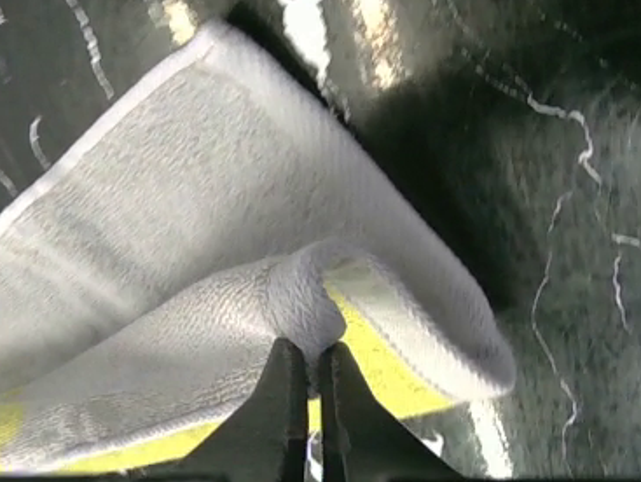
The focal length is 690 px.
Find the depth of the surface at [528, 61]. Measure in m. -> Somewhere near 0.151 meters.
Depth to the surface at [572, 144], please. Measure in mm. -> Estimated at 157 millimeters.
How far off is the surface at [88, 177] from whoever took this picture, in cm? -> Maybe 22.5 centimeters.
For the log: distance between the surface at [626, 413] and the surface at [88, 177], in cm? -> Somewhere around 18.2 centimeters.
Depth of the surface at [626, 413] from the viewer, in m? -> About 0.198 meters from the camera.
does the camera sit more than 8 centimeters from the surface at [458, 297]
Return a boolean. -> True
